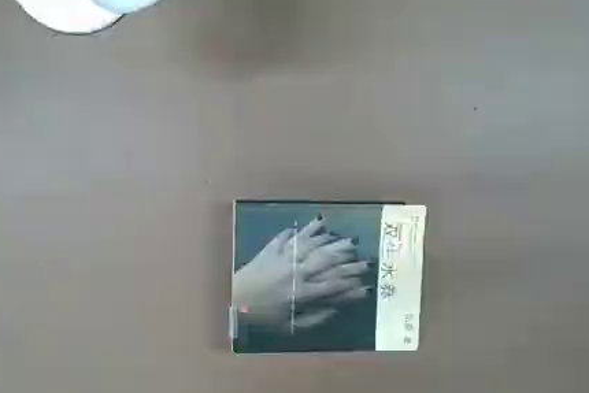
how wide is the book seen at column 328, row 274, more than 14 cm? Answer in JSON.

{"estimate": true}

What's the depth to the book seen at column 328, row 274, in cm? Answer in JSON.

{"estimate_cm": 58.0}

